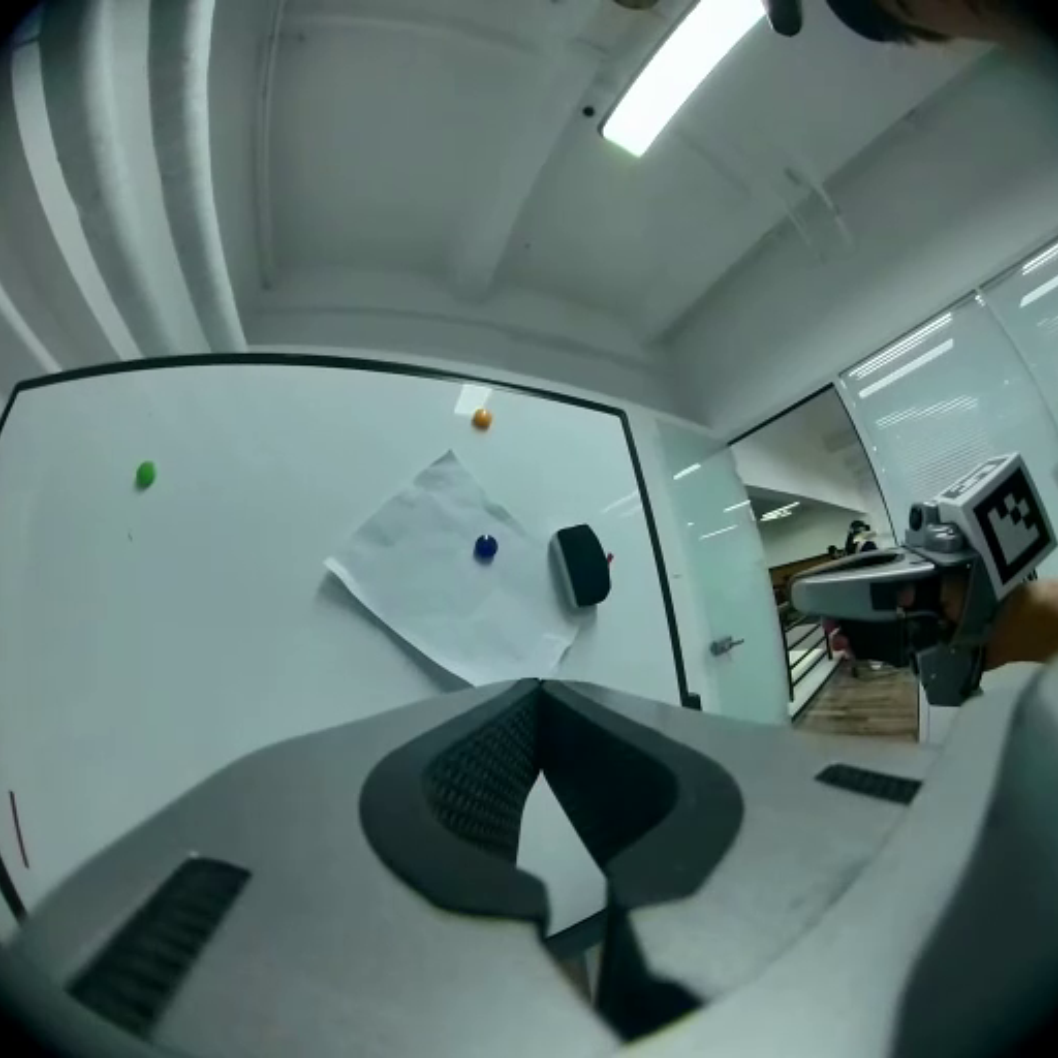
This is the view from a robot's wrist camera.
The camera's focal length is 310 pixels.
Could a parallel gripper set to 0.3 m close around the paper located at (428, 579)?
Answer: yes
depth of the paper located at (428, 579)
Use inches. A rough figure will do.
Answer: 14 in
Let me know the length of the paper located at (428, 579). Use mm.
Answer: 308 mm
